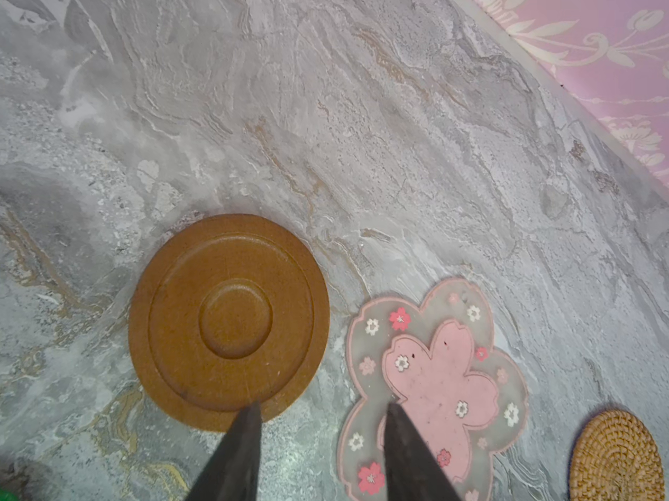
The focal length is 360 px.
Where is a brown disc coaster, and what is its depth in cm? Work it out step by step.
Location: (229, 310)
Opposite edges: (129, 346), (327, 295)
Span in the image = √((327 − 129)² + (346 − 295)²) = 204 px
Physical span ≈ 10.8 cm
Depth = focal length × physical span / span in the image = 360 × 10.8 / 204 = 19.1 cm
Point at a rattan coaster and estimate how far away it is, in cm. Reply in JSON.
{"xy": [617, 478], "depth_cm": 28.7}
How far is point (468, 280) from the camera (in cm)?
26.7
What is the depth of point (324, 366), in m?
0.223
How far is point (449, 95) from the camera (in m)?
0.290
